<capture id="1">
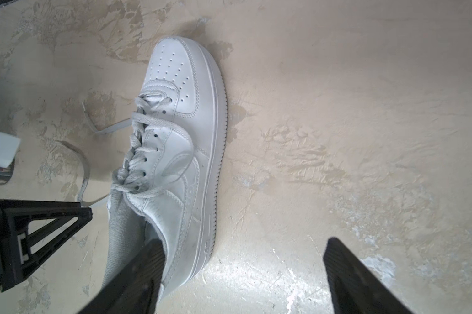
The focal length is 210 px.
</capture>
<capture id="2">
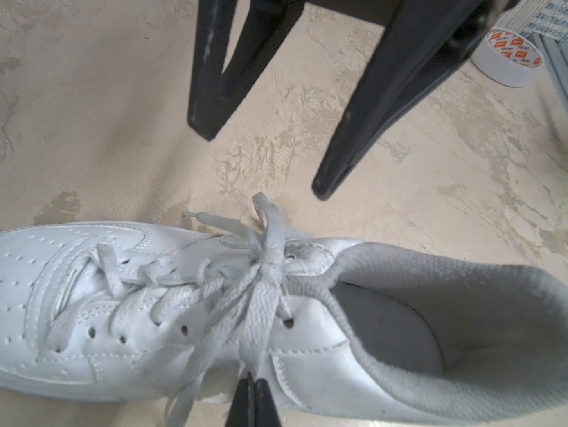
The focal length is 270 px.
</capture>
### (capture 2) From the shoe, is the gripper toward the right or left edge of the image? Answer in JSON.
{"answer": "right"}

